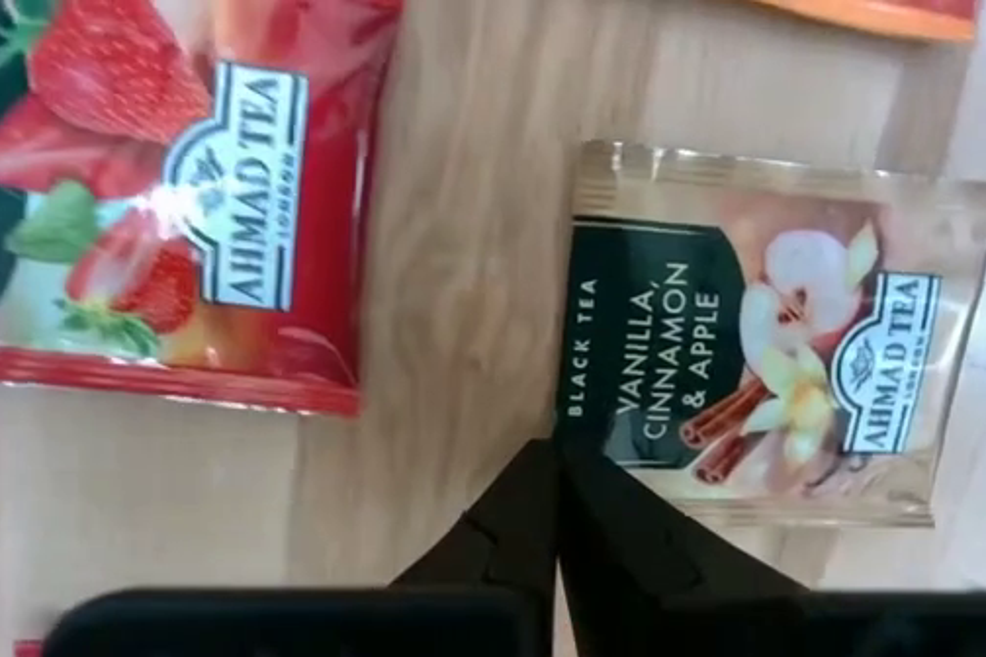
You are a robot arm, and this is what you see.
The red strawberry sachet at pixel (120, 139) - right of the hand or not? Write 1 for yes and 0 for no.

0

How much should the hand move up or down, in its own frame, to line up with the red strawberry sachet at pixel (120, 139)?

0.054 meters up

